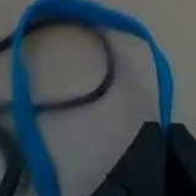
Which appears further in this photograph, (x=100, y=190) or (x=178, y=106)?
(x=178, y=106)

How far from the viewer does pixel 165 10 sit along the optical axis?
112mm

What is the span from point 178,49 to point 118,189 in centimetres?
5.2

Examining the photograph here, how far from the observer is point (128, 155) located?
87mm

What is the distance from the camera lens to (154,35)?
0.111m

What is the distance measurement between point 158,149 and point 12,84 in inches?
1.77

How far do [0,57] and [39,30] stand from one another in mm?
13

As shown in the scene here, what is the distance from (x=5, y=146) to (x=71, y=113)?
0.019 meters

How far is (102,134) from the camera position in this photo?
106 mm

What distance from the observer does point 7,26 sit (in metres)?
0.115

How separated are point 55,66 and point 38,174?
30 millimetres

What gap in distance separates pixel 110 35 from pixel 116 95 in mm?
18

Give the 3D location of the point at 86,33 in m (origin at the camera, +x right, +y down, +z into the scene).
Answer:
(-0.003, -0.018, 0.113)

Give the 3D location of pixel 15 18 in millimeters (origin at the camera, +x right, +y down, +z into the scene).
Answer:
(-24, -23, 115)

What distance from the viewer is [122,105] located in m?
0.107

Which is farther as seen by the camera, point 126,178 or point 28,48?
point 28,48

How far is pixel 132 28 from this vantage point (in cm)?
11.1

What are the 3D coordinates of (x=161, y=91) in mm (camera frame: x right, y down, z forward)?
(17, -2, 107)

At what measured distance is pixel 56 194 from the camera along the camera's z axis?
10.4 cm

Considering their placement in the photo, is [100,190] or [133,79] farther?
[133,79]

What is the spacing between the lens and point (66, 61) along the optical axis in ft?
0.365
